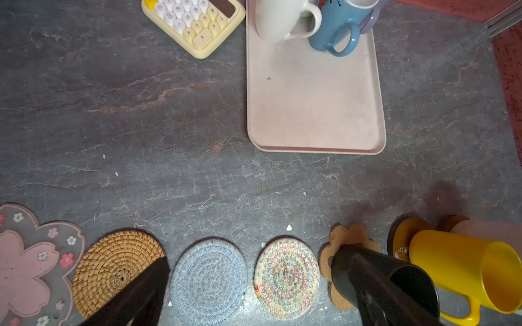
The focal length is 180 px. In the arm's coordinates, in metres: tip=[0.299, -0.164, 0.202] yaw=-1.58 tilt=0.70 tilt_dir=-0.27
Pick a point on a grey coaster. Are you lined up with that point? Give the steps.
Grey coaster: pixel (209, 277)
Spot straight below the gripper: (230, 224)
Gap right in the picture ≈ -0.027 m
Gap up in the picture ≈ -0.066 m
Picture right, in the arm's axes = (cos(yaw), sin(yaw)) = (cos(-1.58), sin(-1.58)) = (-0.009, -1.000)
Picture up, in the arm's axes = (-sin(yaw), cos(yaw)) = (1.000, -0.009)
Move = gap right · picture right + gap up · picture up = -0.027 · (-0.009, -1.000) + (-0.066) · (1.000, -0.009) = (-0.066, 0.028) m
Target = tip + move = (0.299, -0.164) + (-0.066, 0.028) = (0.233, -0.136) m
Length of the move = √((-0.066)² + 0.028²) = 0.072 m
Lined up (within 0.02 m)? 0.072 ≥ 0.02, so no
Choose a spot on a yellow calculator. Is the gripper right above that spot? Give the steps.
Yellow calculator: pixel (200, 23)
Spot straight below the gripper: (230, 224)
Gap right in the picture ≈ -0.058 m
Gap up in the picture ≈ 0.295 m
Picture right, in the arm's axes = (cos(yaw), sin(yaw)) = (cos(-1.58), sin(-1.58)) = (-0.009, -1.000)
Picture up, in the arm's axes = (-sin(yaw), cos(yaw)) = (1.000, -0.009)
Move = gap right · picture right + gap up · picture up = -0.058 · (-0.009, -1.000) + 0.295 · (1.000, -0.009) = (0.296, 0.055) m
Target = tip + move = (0.299, -0.164) + (0.296, 0.055) = (0.595, -0.109) m
Length of the move = √(0.296² + 0.055²) = 0.301 m
Lined up (within 0.02 m)? 0.301 ≥ 0.02, so no
